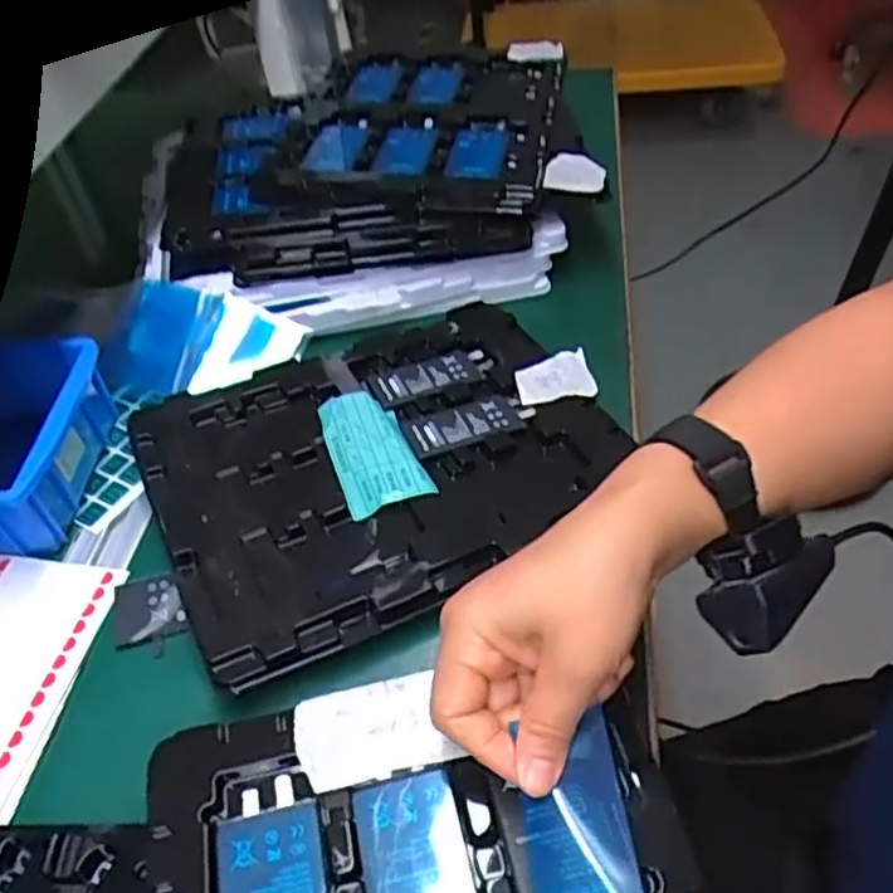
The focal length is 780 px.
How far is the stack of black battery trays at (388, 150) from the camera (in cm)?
65.9
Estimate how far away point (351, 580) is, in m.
0.475
